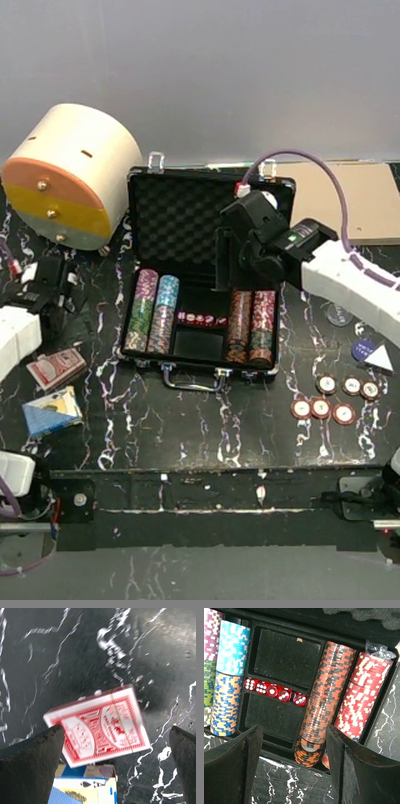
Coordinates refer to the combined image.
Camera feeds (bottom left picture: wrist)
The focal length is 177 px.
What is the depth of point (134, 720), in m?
0.165
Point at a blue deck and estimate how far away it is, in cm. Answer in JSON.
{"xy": [87, 787], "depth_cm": 19.7}
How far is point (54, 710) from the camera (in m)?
0.173
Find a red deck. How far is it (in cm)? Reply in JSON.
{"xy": [100, 726], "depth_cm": 17.0}
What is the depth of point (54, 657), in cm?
16.6
